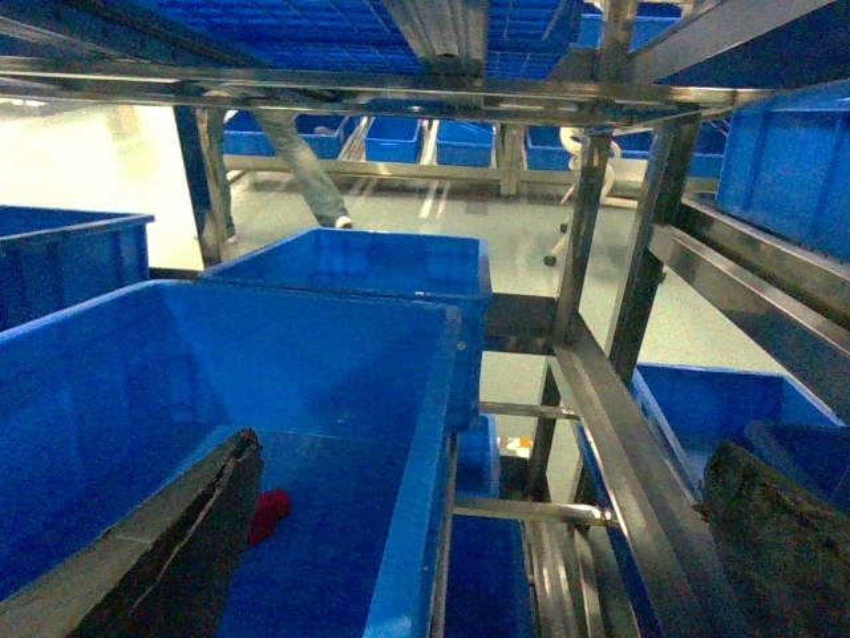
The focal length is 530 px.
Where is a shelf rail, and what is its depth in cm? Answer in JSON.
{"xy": [624, 440], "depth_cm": 63.7}
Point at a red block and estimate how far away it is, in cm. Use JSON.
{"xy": [268, 516], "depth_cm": 43.4}
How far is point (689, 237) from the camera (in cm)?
75.2
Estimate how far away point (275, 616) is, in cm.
36.8
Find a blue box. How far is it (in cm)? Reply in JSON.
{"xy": [425, 440], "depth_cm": 28.7}
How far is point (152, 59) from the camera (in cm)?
41.7
